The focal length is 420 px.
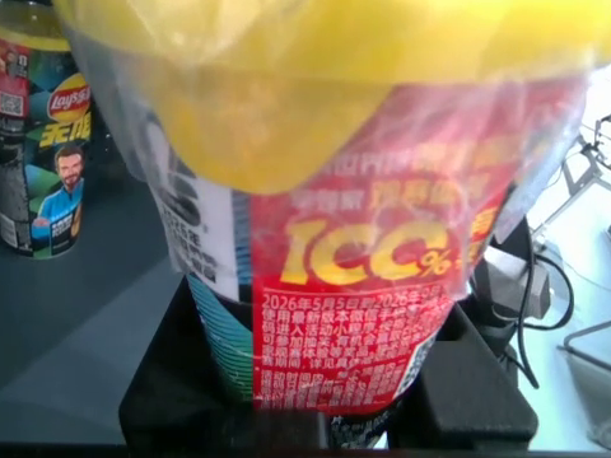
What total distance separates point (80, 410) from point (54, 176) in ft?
0.596

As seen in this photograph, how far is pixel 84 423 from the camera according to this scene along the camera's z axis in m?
0.272

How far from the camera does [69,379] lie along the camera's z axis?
29.0 centimetres

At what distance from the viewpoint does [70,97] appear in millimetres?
288

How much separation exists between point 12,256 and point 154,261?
0.127m

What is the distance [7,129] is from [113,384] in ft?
0.662

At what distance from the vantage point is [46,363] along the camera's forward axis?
292mm

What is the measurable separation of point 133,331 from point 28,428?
0.104 metres

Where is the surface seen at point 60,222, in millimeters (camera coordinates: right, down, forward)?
(-216, -6, 349)

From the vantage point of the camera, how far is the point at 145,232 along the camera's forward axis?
17.36 inches

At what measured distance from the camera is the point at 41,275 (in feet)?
1.134

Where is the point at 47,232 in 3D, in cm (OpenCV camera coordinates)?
(-22.5, 0.3, 34.5)

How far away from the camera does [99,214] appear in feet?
1.408

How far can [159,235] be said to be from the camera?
0.446 metres

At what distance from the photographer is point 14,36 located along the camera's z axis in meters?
0.245

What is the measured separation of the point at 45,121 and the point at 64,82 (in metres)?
0.033

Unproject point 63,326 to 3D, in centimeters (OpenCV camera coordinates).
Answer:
(-19.6, 7.9, 32.0)
